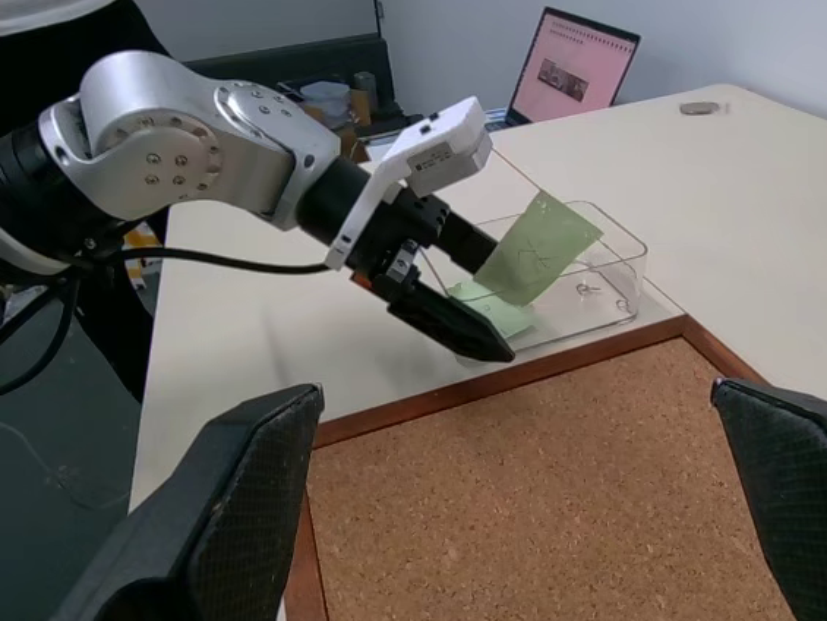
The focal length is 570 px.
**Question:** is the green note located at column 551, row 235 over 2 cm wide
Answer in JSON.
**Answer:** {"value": true}

